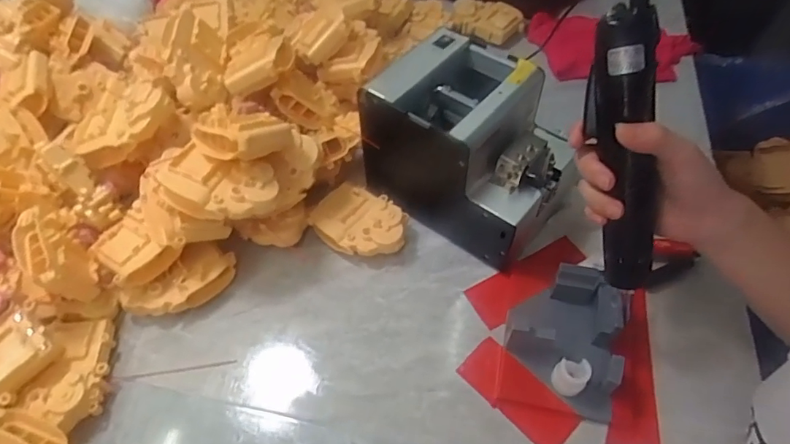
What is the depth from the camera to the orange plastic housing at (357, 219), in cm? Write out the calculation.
Edges: (308, 219), (408, 219)
Actual size across the view ≈ 10.4 cm
Size in the image = 408 - 308 = 100 px
Focal length ≈ 500 px
Depth = focal length × actual size / size in the image = 500 × 10.4 / 100 = 52.0 cm
